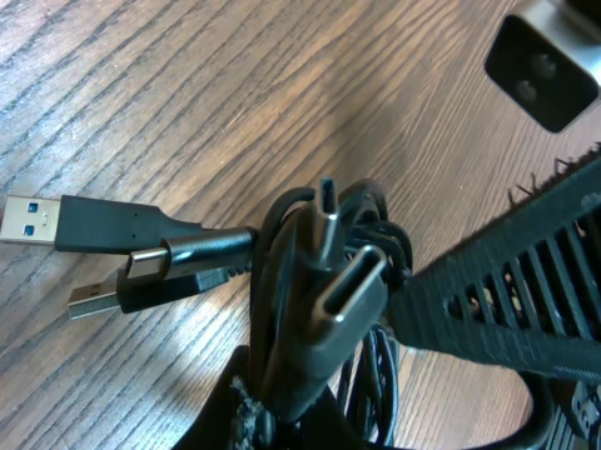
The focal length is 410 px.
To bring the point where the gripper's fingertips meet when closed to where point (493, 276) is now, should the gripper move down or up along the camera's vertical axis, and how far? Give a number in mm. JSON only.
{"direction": "up", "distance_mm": 20}

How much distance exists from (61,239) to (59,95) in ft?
0.148

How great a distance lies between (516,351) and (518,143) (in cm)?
28.9

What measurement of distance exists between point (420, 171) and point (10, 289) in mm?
215

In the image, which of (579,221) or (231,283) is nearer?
(579,221)

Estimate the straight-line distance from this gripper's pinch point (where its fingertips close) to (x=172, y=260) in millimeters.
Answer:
39

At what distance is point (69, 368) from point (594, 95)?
18.3 cm

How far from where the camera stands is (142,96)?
0.140m

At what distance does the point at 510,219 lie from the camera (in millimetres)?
107

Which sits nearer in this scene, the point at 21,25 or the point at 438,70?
the point at 21,25

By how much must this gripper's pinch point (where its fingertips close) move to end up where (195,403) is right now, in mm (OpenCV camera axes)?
(-35, 36, 61)

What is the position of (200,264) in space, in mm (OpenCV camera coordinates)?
(-28, 11, 114)

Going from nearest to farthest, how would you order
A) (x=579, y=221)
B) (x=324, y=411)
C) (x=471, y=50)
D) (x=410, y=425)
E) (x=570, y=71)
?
(x=324, y=411) → (x=579, y=221) → (x=570, y=71) → (x=410, y=425) → (x=471, y=50)

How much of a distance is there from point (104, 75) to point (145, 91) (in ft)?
0.047

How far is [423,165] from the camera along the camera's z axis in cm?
25.4

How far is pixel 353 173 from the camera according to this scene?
21.3 centimetres

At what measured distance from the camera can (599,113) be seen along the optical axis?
1.584 feet

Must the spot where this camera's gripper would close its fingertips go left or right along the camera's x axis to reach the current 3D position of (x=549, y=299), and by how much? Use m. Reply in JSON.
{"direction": "right", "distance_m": 0.068}

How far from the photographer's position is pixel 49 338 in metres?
0.122

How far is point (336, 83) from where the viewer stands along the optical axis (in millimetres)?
203

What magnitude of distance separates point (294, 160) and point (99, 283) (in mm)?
97

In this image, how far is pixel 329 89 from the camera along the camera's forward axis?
0.657 ft

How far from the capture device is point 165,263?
108 millimetres

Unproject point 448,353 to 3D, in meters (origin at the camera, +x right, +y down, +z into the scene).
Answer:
(0.040, 0.035, 0.111)

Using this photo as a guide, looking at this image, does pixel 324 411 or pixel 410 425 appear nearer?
pixel 324 411

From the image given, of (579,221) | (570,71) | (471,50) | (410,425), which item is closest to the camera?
(579,221)

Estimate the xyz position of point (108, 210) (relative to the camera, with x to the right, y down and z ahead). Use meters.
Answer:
(-0.061, -0.005, 0.127)
